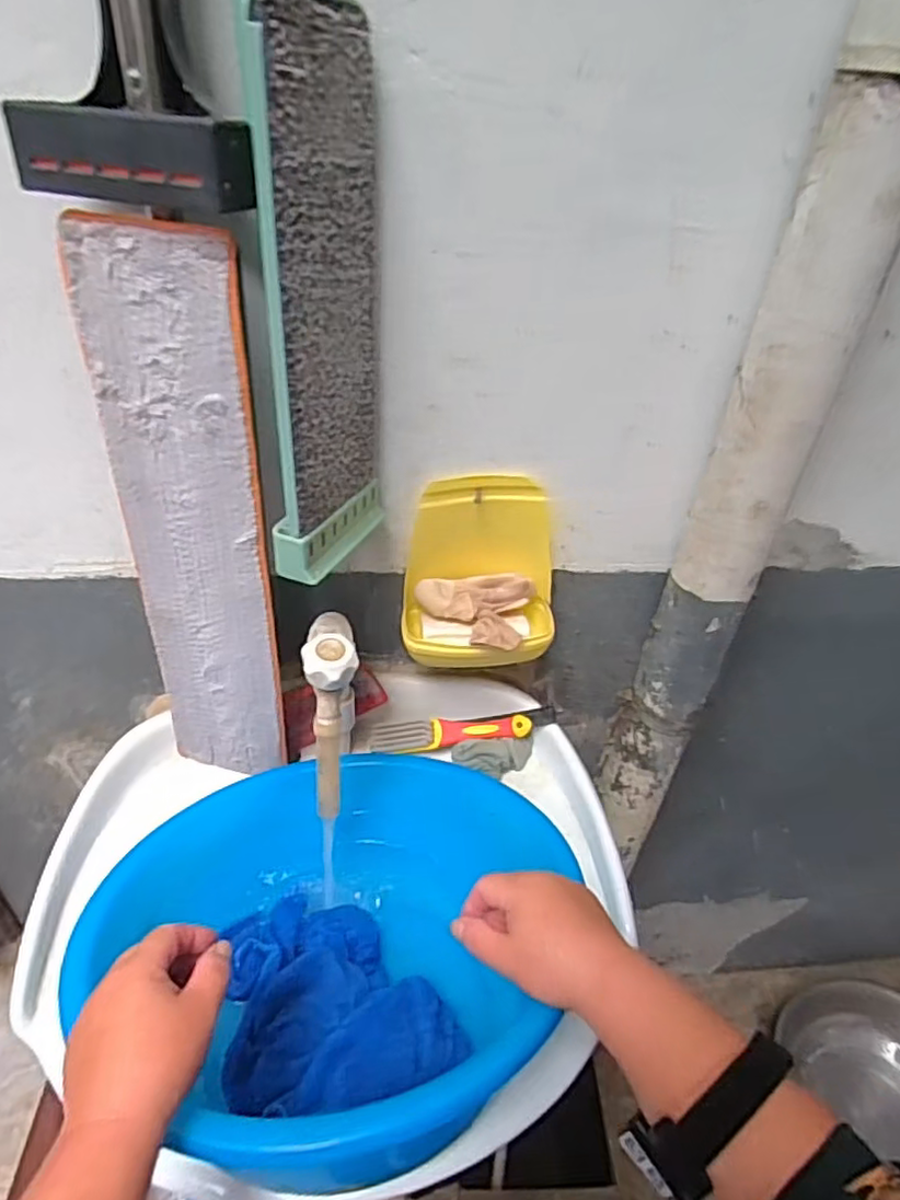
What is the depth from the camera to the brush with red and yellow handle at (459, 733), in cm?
72.1
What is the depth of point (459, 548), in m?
0.595
